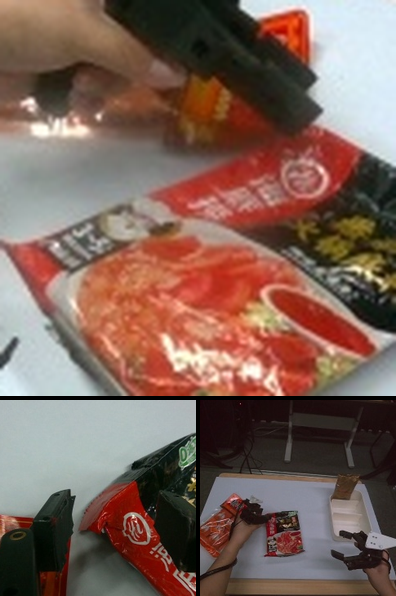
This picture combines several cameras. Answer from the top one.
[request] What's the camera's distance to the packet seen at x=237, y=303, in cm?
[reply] Around 31.4cm.
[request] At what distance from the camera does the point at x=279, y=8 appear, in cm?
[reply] Around 68.0cm.
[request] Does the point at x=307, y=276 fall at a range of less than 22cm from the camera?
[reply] No.
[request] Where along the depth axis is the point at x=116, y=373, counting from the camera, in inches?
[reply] Around 11.4in.
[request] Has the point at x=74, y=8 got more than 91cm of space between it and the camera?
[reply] No.
